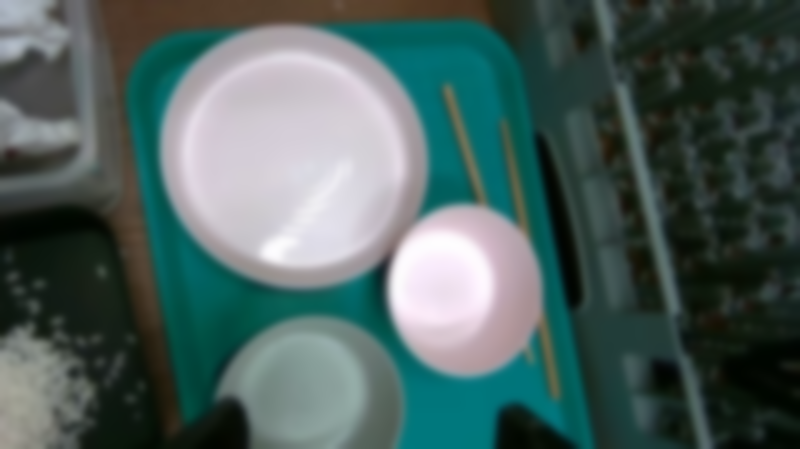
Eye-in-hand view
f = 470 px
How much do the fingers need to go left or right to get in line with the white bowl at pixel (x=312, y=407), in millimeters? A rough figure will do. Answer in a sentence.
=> The horizontal offset in the image from the tool tip to the white bowl at pixel (x=312, y=407) is 42mm to the left.
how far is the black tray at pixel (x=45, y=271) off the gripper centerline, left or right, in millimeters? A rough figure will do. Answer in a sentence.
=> The off-center distance of the black tray at pixel (x=45, y=271) from the gripper centerline is 211mm to the left.
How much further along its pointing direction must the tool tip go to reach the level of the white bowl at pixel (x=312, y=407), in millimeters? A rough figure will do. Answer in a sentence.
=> The gripper's remaining advance to be level with the white bowl at pixel (x=312, y=407) is 178mm.
